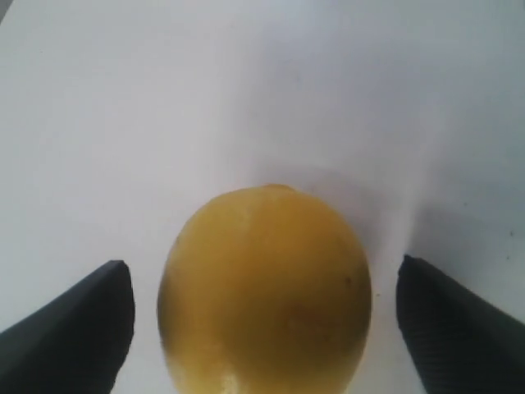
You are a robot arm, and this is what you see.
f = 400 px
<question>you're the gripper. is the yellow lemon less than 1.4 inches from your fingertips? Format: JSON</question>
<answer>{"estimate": true}</answer>
